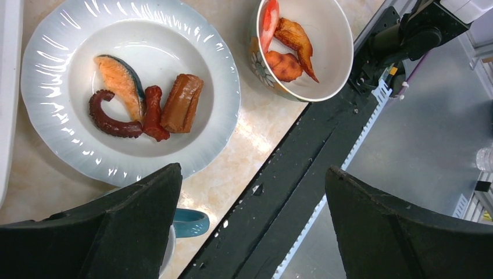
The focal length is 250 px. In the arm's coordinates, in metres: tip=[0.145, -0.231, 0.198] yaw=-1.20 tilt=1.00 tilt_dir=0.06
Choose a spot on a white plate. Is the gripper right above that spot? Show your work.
White plate: at (153, 32)
Where the gripper would land: (194, 163)
Gap right in the image ≈ -0.047 m
Gap up in the image ≈ 0.147 m
Image right, in the arm's axes = (cos(yaw), sin(yaw)) = (cos(-1.20), sin(-1.20)) = (0.362, -0.932)
Image up, in the arm's axes = (-sin(yaw), cos(yaw)) = (0.932, 0.362)
Move = gap right · image right + gap up · image up = -0.047 · (0.362, -0.932) + 0.147 · (0.932, 0.362) = (0.120, 0.097) m
Target = tip + move = (0.145, -0.231) + (0.120, 0.097) = (0.265, -0.134) m
Length of the move = √(0.120² + 0.097²) = 0.154 m
Lined up (within 0.02 m)? 0.154 ≥ 0.02, so no
